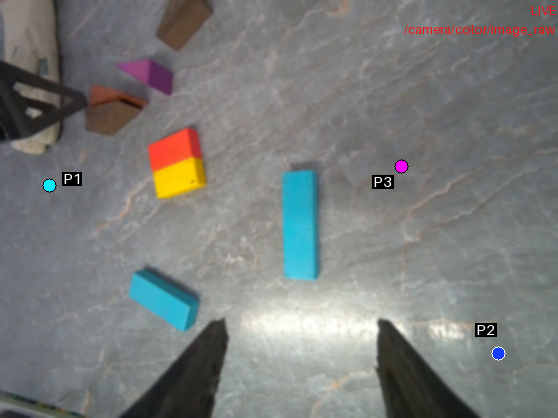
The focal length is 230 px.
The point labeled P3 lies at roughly 18.8cm from the camera.
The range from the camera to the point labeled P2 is 16.4cm.
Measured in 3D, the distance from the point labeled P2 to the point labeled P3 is 14.8cm.
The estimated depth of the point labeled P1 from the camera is 37.7cm.
